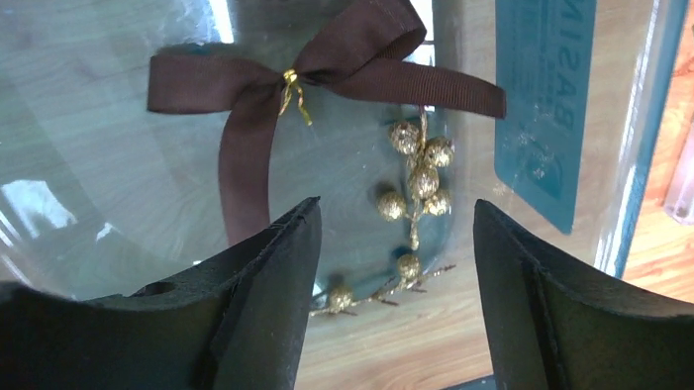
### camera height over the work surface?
169 millimetres

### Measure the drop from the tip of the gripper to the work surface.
49 millimetres

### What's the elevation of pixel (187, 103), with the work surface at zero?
21 millimetres

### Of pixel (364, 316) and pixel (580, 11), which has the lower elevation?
pixel (364, 316)

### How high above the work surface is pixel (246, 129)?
33 millimetres

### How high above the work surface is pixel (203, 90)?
19 millimetres

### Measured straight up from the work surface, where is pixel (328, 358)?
0 millimetres

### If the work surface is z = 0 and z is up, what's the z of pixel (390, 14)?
20 millimetres

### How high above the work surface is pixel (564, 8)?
60 millimetres

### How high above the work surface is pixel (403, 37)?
22 millimetres

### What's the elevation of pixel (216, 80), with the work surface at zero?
17 millimetres

